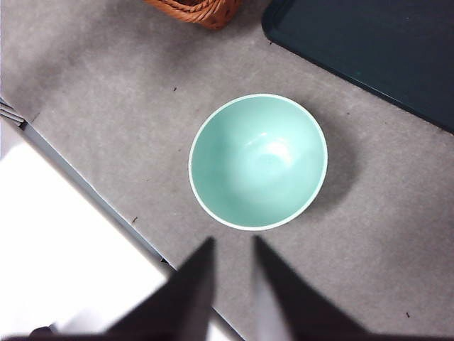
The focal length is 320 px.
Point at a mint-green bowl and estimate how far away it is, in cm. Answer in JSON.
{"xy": [259, 153], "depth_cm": 33.2}
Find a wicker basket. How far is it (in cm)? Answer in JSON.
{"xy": [213, 14], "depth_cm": 32.6}
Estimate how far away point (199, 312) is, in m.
0.091
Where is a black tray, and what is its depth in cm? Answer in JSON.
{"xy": [391, 47], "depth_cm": 31.3}
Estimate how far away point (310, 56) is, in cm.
33.5
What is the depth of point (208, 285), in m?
0.102
